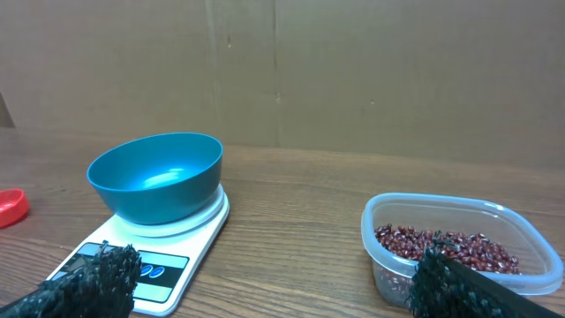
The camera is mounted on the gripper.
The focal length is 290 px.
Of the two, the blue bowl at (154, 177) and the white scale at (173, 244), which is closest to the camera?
the white scale
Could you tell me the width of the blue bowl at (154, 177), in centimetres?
13.7 centimetres
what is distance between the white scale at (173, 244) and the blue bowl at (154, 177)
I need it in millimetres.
141 millimetres
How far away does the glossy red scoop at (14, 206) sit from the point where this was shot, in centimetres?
41.6 centimetres
